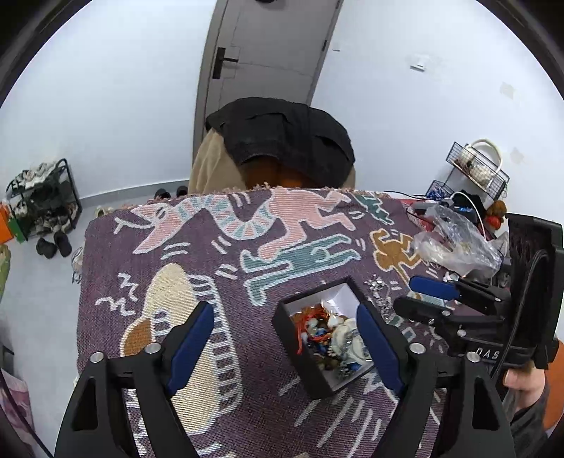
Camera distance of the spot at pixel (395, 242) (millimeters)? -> about 454 mm
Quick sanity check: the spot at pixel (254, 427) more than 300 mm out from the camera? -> no
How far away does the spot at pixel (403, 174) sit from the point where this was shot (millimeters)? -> about 966 mm
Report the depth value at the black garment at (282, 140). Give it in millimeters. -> about 561 mm
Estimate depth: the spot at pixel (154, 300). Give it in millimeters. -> about 240 mm
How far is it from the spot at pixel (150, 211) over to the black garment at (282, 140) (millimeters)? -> about 404 mm
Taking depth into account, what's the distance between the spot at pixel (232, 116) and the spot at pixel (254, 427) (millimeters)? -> about 642 mm
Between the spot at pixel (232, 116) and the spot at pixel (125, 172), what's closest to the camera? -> the spot at pixel (232, 116)
